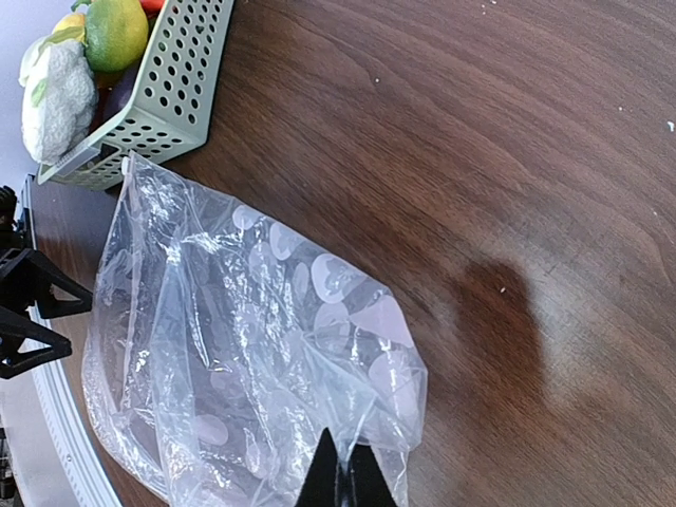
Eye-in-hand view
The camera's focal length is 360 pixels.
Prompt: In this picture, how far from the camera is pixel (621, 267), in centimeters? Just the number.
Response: 13.6

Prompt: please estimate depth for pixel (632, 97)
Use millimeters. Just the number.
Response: 140

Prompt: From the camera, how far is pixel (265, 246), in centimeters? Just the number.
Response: 21.4

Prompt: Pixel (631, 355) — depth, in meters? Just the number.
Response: 0.126

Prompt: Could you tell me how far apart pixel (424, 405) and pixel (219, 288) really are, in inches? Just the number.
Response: 5.8

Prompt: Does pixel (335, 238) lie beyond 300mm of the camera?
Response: No

